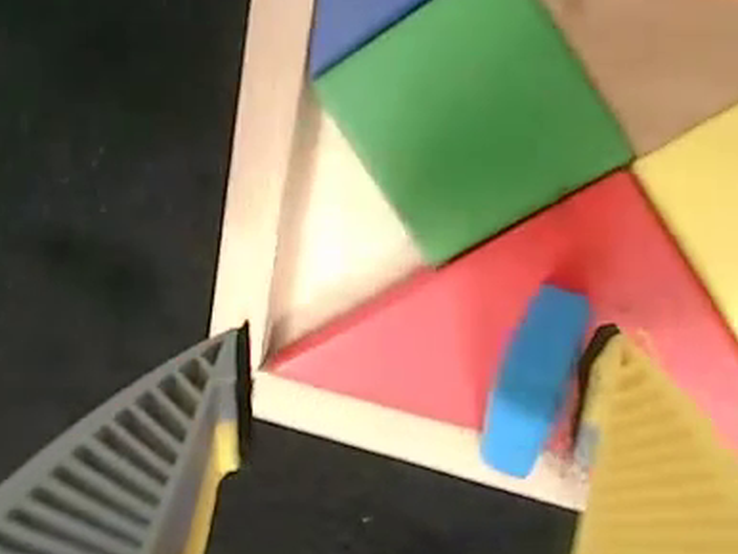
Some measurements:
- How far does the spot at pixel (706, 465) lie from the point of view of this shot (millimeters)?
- 102 mm.
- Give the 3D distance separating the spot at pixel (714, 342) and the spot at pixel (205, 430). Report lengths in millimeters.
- 81 mm.
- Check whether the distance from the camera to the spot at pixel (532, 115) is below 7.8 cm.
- No.
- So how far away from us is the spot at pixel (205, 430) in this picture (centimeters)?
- 10.9 cm.
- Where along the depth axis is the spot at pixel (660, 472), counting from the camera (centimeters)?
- 10.1 cm.
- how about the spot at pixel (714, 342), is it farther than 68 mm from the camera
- Yes.
